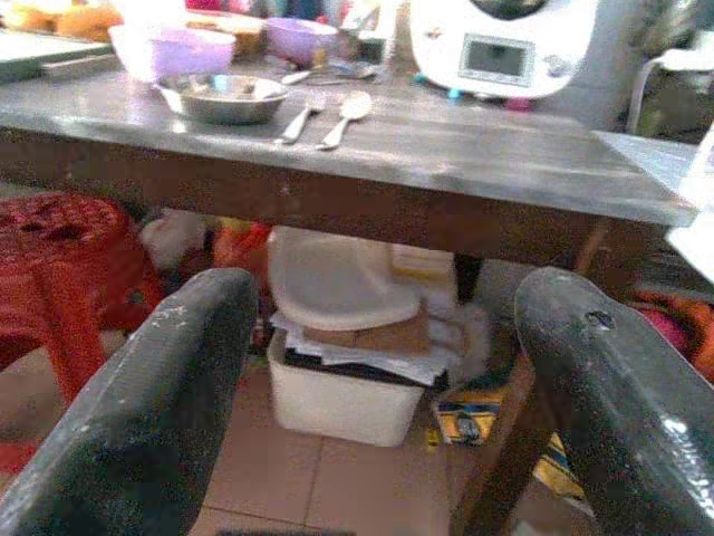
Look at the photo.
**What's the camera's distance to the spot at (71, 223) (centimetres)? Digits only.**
77

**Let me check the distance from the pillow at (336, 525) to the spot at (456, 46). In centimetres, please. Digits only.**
No pillow in this image.

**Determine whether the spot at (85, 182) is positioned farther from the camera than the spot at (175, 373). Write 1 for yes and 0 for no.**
1

